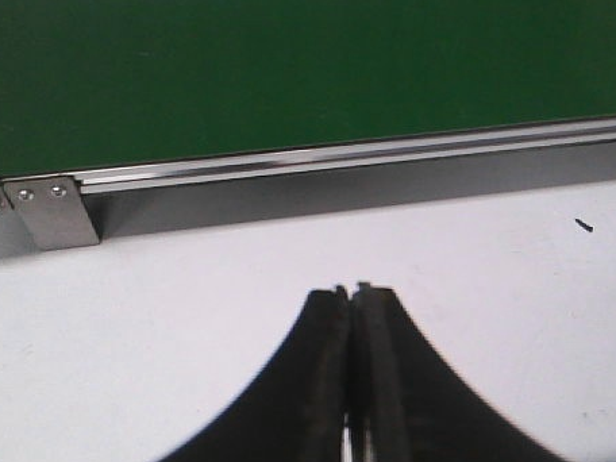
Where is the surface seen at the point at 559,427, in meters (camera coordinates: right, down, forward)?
(0.135, 0.105, 0.357)

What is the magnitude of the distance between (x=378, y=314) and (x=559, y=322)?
31.4cm

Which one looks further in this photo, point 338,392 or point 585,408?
point 585,408

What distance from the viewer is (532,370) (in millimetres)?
372

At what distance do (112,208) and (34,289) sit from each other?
0.208ft

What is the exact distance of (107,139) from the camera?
35.6cm

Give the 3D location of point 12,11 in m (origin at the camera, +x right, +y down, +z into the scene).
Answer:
(-0.176, -0.132, 0.403)

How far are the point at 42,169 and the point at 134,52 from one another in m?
0.09

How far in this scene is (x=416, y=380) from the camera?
8.6 cm

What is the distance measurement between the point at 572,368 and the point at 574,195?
4.76 inches

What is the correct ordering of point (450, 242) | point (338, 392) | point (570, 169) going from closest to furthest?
point (338, 392)
point (450, 242)
point (570, 169)

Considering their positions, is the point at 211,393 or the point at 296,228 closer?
the point at 211,393

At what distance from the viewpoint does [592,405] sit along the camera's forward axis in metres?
0.36

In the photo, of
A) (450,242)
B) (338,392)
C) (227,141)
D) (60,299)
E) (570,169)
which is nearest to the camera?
(338,392)

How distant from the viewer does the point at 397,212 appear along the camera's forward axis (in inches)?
16.63

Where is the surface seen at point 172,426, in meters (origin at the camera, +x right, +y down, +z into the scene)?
(-0.068, 0.098, 0.352)

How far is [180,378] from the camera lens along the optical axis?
0.36 meters

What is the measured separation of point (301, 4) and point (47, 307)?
0.769ft

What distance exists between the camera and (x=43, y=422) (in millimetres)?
351

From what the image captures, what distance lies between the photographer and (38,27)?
0.40 metres

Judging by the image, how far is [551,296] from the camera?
1.295 feet

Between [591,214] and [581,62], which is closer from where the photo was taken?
[581,62]

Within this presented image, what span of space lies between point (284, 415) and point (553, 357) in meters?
0.33
